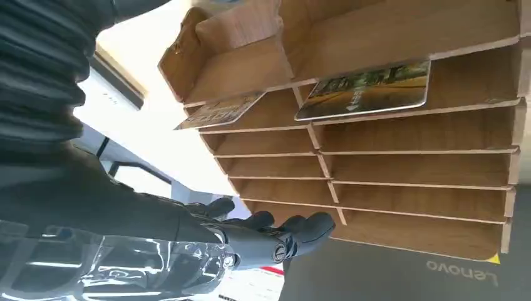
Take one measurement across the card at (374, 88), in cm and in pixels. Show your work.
True size ~ 5.2 cm
Opposite edges: (306, 98), (428, 81)
Size in pixels = sqrt((428 - 306)**2 + (98 - 81)**2) = 123 px
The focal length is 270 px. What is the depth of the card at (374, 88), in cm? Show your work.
Distance from the camera = focal length * true size / size in pixels = 270 * 5.2 / 123 = 11.4 cm
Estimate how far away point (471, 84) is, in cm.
12.5
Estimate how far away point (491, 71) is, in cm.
12.4
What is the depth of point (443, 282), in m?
0.27
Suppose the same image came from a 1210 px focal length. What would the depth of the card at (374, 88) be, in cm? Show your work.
Distance from the camera = focal length * true size / size in pixels = 1210 * 5.2 / 123 = 51.2 cm
